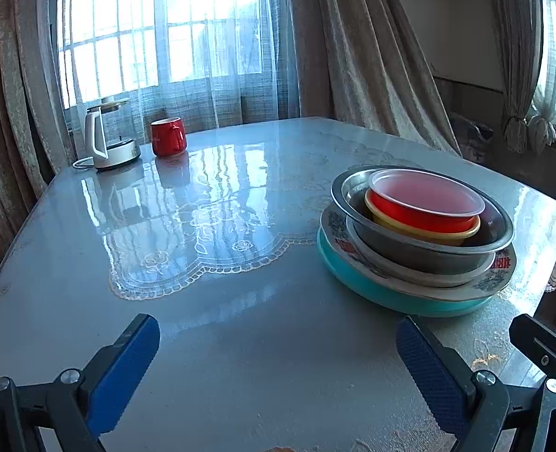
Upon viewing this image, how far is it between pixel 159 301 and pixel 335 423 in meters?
0.174

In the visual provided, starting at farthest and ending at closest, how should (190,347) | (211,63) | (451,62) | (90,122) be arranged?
(451,62) > (211,63) > (90,122) > (190,347)

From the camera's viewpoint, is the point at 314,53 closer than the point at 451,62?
Yes

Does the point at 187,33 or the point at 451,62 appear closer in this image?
the point at 187,33

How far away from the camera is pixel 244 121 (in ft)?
4.058

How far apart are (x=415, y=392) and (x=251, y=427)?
105mm

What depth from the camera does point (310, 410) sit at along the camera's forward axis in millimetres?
143

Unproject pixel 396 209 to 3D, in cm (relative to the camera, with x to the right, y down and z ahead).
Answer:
(9.4, -1.4, 21.2)

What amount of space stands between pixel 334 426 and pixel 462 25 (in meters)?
2.707

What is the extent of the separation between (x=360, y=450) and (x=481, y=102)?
2559mm

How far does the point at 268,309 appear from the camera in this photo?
220 millimetres

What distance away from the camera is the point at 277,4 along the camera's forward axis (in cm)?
102.4

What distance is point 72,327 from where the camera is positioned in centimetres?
19.5

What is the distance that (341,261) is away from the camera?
22.2cm

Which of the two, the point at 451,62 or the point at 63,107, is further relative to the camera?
the point at 451,62

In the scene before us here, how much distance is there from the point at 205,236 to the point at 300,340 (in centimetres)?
17.7

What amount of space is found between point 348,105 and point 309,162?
74.1 centimetres

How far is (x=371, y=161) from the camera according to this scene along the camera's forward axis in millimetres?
553

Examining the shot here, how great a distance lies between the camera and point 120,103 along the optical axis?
0.578 m

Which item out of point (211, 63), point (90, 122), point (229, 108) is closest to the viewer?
point (90, 122)

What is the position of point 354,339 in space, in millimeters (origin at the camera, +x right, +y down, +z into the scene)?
(56, 82, 190)

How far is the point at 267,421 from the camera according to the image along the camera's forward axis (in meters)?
0.138

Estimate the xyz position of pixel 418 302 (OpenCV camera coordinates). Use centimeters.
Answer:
(10.3, 5.5, 18.4)
